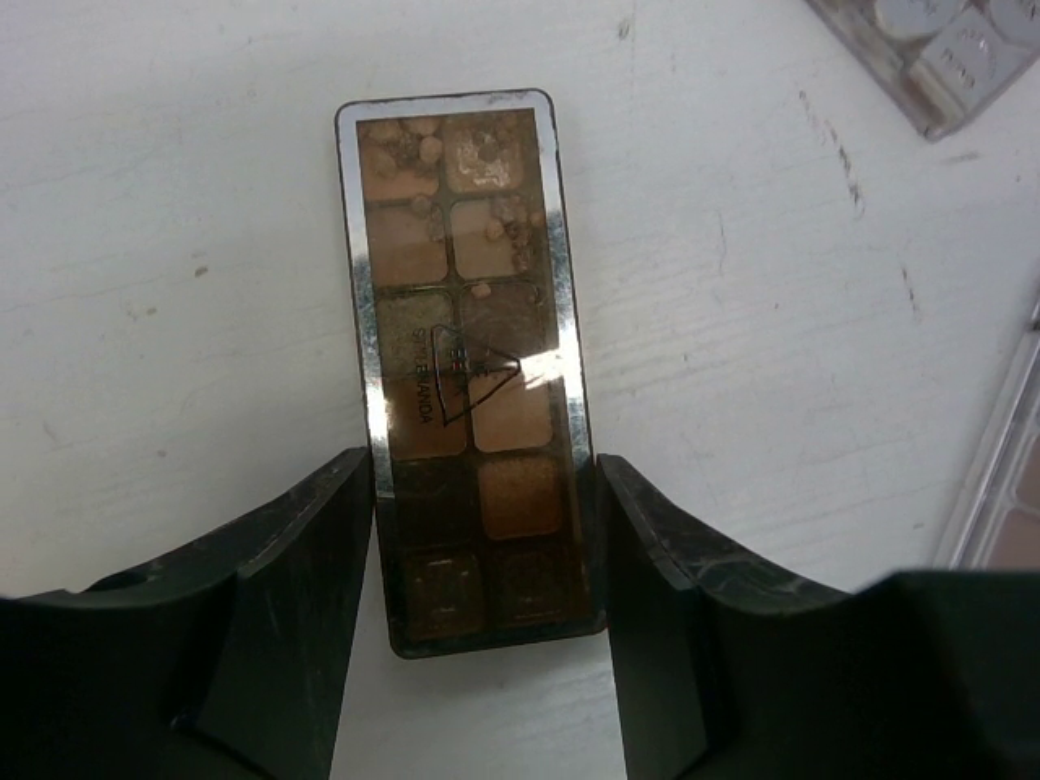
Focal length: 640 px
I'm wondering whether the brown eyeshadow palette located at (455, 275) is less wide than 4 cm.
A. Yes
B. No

B.

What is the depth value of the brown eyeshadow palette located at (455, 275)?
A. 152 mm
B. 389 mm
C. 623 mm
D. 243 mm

A.

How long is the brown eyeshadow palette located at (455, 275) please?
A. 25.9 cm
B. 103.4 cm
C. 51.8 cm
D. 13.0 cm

D.

